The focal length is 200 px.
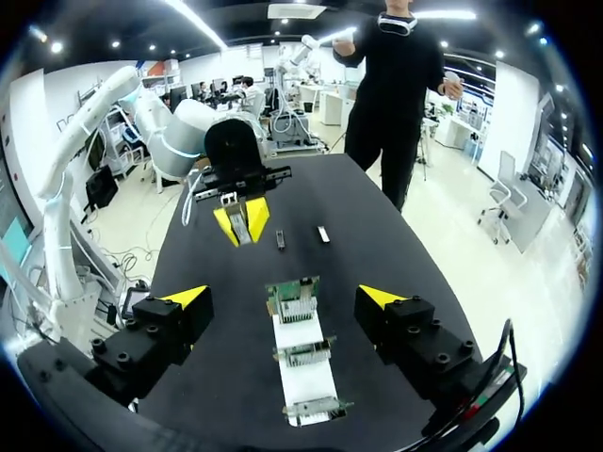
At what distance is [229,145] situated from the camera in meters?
0.23

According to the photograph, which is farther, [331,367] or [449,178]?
[449,178]

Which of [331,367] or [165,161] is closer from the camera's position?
[331,367]

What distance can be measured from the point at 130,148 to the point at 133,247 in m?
1.59

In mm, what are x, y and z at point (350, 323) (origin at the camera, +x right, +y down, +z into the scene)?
(106, 185, 311)

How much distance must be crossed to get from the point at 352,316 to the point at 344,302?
0.109 feet

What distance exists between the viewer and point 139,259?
4.445 ft

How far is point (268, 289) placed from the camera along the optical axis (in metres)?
0.23

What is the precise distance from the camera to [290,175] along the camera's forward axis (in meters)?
0.26

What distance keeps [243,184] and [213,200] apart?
0.41m

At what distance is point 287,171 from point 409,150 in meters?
0.97

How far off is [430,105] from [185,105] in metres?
3.35

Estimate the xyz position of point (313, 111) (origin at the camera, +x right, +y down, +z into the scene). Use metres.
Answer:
(0.587, -2.828, 4.620)

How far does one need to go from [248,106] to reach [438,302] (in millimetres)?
2800

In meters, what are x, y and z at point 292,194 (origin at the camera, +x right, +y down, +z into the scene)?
(0.006, -0.078, 0.603)

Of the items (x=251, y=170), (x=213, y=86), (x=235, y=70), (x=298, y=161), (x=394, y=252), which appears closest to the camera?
(x=251, y=170)

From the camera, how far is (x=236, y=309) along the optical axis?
343 millimetres

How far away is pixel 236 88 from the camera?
89.08 inches

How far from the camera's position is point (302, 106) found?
449.6cm

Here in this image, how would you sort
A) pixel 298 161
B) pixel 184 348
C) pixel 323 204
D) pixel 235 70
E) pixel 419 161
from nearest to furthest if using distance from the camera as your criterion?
pixel 184 348 → pixel 323 204 → pixel 298 161 → pixel 419 161 → pixel 235 70

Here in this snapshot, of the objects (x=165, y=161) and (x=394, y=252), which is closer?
(x=165, y=161)

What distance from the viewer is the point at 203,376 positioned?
239 millimetres

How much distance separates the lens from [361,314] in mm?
97
